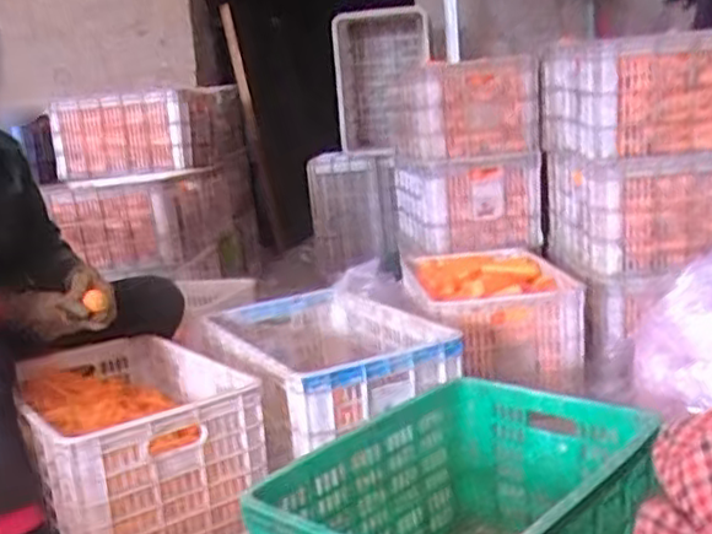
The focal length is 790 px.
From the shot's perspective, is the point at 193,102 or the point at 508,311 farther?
the point at 193,102

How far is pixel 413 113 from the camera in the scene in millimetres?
2157

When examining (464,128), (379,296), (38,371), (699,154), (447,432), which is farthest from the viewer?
(379,296)

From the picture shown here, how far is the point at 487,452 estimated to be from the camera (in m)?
1.30

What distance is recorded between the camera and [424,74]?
2161 mm

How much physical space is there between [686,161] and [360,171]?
1.39 meters

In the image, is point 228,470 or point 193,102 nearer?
point 228,470

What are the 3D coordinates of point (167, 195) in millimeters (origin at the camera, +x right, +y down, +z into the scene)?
(-594, -224, 2474)

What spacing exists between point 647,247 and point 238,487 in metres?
1.05

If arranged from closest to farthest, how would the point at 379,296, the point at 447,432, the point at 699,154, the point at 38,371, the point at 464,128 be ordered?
1. the point at 447,432
2. the point at 38,371
3. the point at 699,154
4. the point at 464,128
5. the point at 379,296

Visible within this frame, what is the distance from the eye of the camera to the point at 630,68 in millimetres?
1670

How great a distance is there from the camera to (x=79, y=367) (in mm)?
1598

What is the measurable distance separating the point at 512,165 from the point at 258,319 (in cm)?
81.8

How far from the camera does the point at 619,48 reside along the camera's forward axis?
165.5 centimetres

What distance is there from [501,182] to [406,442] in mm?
1074

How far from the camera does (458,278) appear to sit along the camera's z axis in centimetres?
189.0

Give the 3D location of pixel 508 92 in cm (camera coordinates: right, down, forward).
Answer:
(39.9, -45.5, 207.2)

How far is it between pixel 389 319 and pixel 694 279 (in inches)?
23.13

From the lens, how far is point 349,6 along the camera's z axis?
2.85 m

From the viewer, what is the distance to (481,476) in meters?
1.29

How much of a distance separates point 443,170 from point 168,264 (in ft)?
2.98

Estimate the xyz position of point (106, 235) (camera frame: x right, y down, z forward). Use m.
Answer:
(-0.778, -0.099, 2.437)
